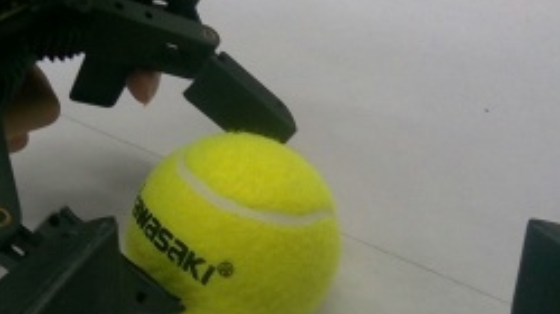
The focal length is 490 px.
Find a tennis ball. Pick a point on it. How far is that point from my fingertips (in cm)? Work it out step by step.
Where the fingertips would meet: at (311, 247), depth: about 11.2 cm
Tennis ball: at (231, 236), depth: about 12.7 cm
Ahead = object depth - fingertip depth = 12.7 - 11.2 = 1.5 cm
Right of the fingertips: about -1.9 cm
Down from the fingertips: about -0.2 cm
Straight-line distance = sqrt(ahead^2 + right^2 + down^2) = sqrt(1.5^2 + (-1.9)^2 + (-0.2)^2) = 2.4 cm
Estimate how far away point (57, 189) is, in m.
0.242
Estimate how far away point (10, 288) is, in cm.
6.9
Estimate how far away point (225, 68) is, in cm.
17.8
